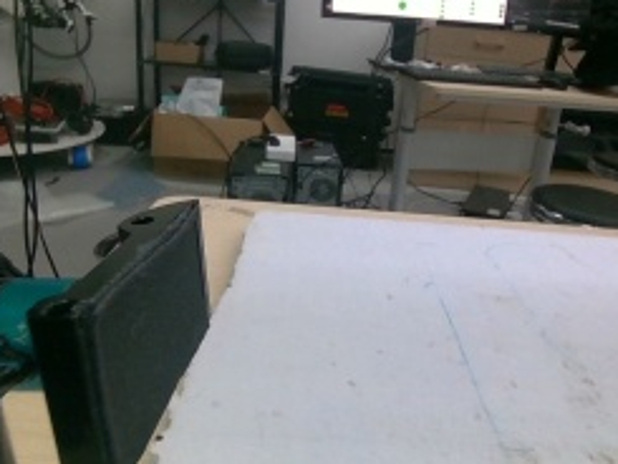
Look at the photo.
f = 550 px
The estimated depth of point x=195, y=427 from the camera is 23.5 cm.
The estimated depth of point x=475, y=351 from the camera is 29.1 cm.
Checking point x=455, y=296 against point x=8, y=69, the one with less depth is point x=455, y=296.
The estimated depth of point x=437, y=66 from the camera is 176.6 cm.
The distance of point x=455, y=296 from point x=475, y=351 is about 6.1 cm.
From the lens, point x=165, y=177 is about 263.4 cm away.
Measured point to point, point x=165, y=177 and point x=437, y=66 are 142.5 cm apart.
